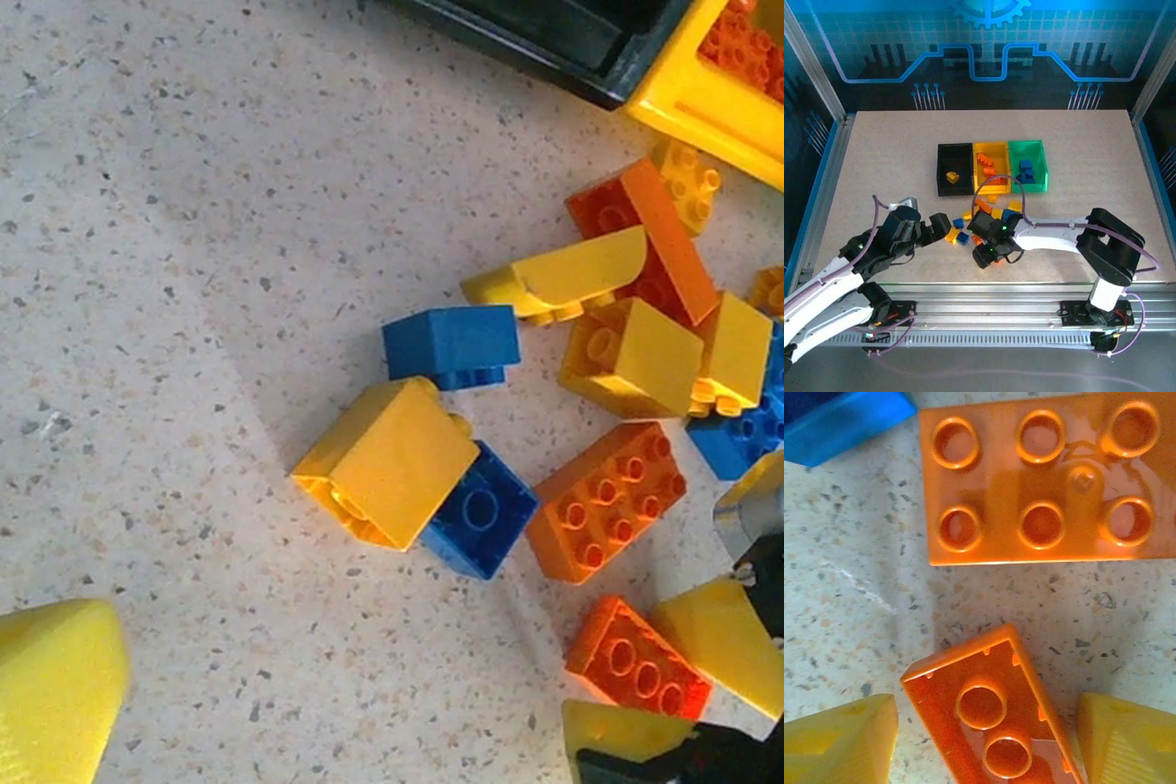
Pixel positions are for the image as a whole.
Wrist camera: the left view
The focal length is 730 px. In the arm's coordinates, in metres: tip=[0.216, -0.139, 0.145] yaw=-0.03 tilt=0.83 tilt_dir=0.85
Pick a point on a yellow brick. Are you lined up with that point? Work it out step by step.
Yellow brick: at (383, 459)
Spot straight below the gripper: (212, 547)
Error right in the picture ≈ 0.037 m
Error up in the picture ≈ 0.025 m
Picture right, in the arm's axes = (cos(yaw), sin(yaw)) = (cos(-0.03), sin(-0.03)) = (1.000, -0.030)
Picture up, in the arm's axes = (-sin(yaw), cos(yaw)) = (0.030, 1.000)
Move = error right × picture right + error up × picture up = 0.037 × (1.000, -0.030) + 0.025 × (0.030, 1.000) = (0.038, 0.024) m
Goal = tip + move = (0.216, -0.139) + (0.038, 0.024) = (0.254, -0.115) m
Length of the move = √(0.038² + 0.024²) = 0.045 m
Lined up (within 0.02 m)? 0.045 ≥ 0.02, so no
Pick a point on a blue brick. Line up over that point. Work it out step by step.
Blue brick: at (484, 514)
Spot straight below the gripper: (212, 547)
Error right in the picture ≈ 0.078 m
Error up in the picture ≈ 0.008 m
Picture right, in the arm's axes = (cos(yaw), sin(yaw)) = (cos(-0.03), sin(-0.03)) = (1.000, -0.030)
Picture up, in the arm's axes = (-sin(yaw), cos(yaw)) = (0.030, 1.000)
Move = error right × picture right + error up × picture up = 0.078 × (1.000, -0.030) + 0.008 × (0.030, 1.000) = (0.078, 0.006) m
Goal = tip + move = (0.216, -0.139) + (0.078, 0.006) = (0.294, -0.133) m
Length of the move = √(0.078² + 0.006²) = 0.078 m
Lined up before moving (within 0.02 m)? 0.078 ≥ 0.02, so no
